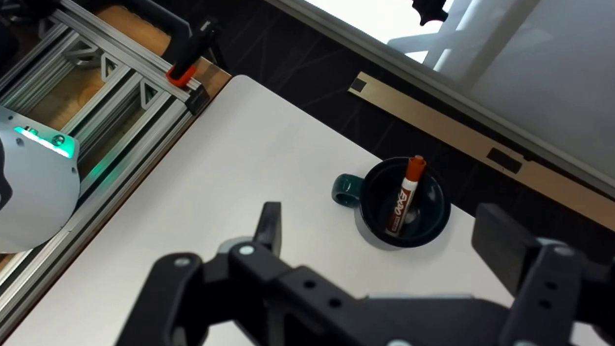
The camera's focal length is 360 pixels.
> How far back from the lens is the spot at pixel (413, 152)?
Around 131.7 cm.
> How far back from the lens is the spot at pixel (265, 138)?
Around 52.1 cm.
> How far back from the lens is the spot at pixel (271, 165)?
Around 50.9 cm.
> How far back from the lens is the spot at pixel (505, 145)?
Around 132.3 cm.
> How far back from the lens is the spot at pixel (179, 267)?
Around 10.4 cm.
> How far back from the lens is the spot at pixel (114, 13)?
Around 58.0 cm.
